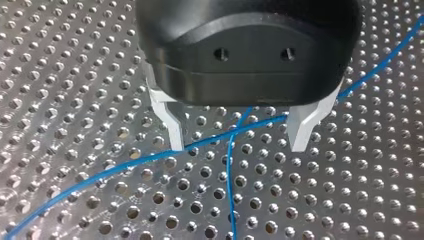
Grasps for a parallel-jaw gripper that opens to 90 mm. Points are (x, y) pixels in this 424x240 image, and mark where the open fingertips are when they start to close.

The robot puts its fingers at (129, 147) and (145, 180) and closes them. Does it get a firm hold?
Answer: Yes

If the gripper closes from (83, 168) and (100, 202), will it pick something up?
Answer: No

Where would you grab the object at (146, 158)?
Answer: [[133, 144], [141, 179]]

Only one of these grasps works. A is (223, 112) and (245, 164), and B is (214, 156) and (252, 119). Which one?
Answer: A

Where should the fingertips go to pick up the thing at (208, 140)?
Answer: [[224, 123], [237, 154]]

